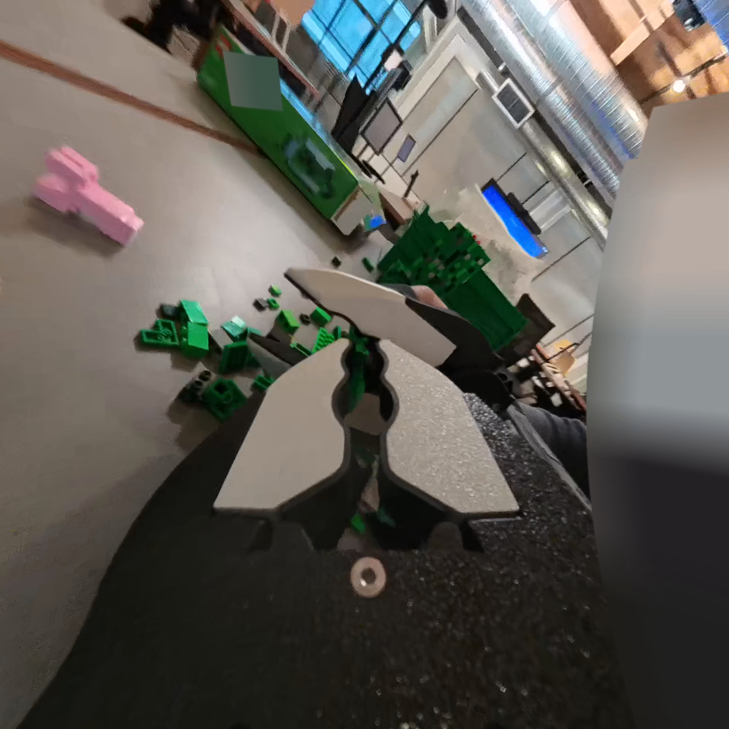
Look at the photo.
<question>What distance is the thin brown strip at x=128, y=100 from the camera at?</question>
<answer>27.2 cm.</answer>
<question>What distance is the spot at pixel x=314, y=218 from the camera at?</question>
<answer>46.1 cm.</answer>
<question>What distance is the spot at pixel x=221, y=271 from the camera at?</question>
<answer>21.9 cm.</answer>
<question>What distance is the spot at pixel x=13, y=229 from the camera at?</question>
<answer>13.1 cm.</answer>
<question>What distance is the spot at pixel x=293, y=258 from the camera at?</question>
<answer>32.0 cm.</answer>
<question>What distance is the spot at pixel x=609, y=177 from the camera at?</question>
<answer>431.5 cm.</answer>
